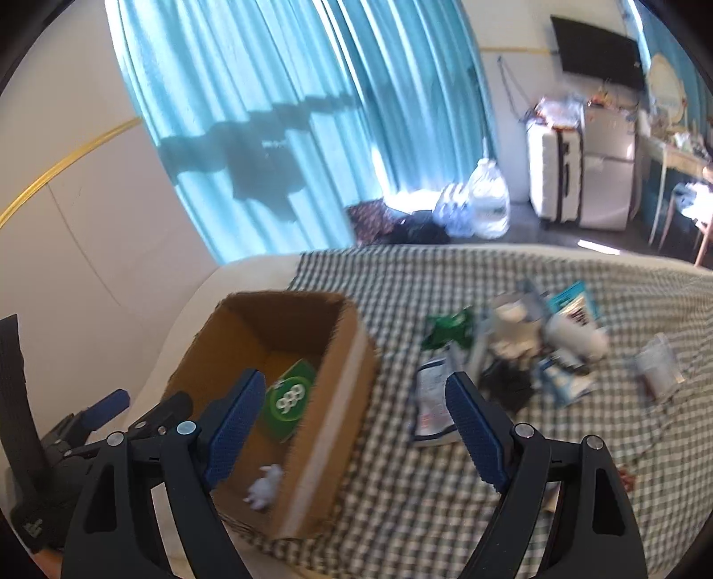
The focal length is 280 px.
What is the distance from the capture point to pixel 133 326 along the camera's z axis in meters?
0.535

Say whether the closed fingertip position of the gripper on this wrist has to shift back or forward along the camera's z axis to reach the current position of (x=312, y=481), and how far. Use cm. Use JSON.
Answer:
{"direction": "forward", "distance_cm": 8.6}

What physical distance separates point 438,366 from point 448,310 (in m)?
0.107

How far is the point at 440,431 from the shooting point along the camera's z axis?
291 millimetres

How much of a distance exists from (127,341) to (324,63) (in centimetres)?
183.0

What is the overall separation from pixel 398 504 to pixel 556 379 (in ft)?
0.813

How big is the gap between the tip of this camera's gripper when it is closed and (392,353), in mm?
290

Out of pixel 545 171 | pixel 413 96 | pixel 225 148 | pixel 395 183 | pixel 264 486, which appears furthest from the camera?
pixel 395 183

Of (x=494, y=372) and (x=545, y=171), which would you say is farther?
(x=545, y=171)

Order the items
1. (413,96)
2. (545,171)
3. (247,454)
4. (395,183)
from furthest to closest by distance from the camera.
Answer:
(395,183) > (413,96) > (545,171) > (247,454)

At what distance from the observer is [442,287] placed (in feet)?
1.495

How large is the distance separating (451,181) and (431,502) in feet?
6.972

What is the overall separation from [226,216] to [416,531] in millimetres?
1024

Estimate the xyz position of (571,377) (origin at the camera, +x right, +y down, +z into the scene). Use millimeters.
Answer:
(274, 101, 261)

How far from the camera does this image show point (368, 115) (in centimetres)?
171.3

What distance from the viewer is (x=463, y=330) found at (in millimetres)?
371

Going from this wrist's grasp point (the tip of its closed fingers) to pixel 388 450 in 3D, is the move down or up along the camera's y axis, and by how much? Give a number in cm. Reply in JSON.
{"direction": "down", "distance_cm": 15.5}

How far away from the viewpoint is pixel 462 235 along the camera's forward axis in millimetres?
1559

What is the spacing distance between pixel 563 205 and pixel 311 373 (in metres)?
1.741

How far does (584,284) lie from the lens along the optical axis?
338mm

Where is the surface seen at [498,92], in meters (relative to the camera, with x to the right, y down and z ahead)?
(0.936, -1.355, 1.240)

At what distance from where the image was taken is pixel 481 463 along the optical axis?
76 mm

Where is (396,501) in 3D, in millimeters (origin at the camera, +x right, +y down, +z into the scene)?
(47, 236, 254)

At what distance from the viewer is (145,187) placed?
530 mm

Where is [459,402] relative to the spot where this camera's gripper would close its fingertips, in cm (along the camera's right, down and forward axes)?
(4.2, 0.7, -2.6)

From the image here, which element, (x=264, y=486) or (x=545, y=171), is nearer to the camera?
(x=264, y=486)

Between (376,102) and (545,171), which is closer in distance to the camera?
(545,171)
